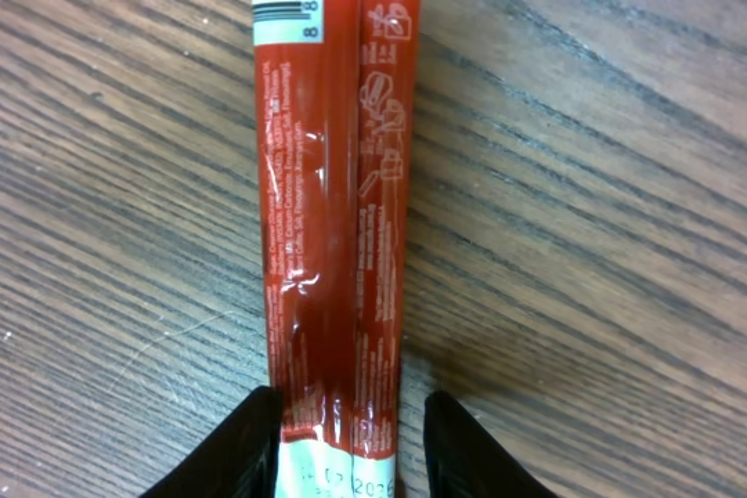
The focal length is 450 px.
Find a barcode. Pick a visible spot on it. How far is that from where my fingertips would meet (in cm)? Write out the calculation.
Where the fingertips would meet: at (354, 412), depth: about 9.5 cm
Barcode: at (287, 21), depth: about 7.4 cm
Ahead = object depth - fingertip depth = 7.4 - 9.5 = -2.1 cm
Right of the fingertips: about -1.1 cm
Down from the fingertips: about -7.2 cm
Straight-line distance = sqrt(ahead^2 + right^2 + down^2) = sqrt((-2.1)^2 + (-1.1)^2 + (-7.2)^2) = 7.6 cm
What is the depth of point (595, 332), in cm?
9.5
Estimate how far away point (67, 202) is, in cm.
10.2
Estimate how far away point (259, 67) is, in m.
0.077
